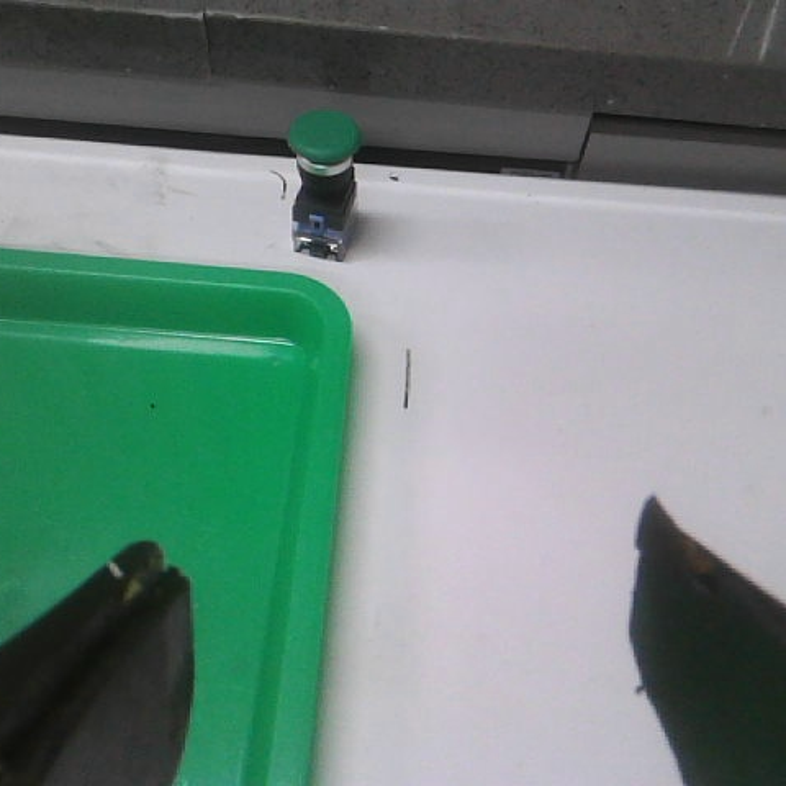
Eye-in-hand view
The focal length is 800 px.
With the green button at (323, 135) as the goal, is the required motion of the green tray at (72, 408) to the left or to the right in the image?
right

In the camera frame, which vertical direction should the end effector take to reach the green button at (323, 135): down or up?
up

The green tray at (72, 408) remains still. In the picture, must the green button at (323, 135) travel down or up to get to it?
down

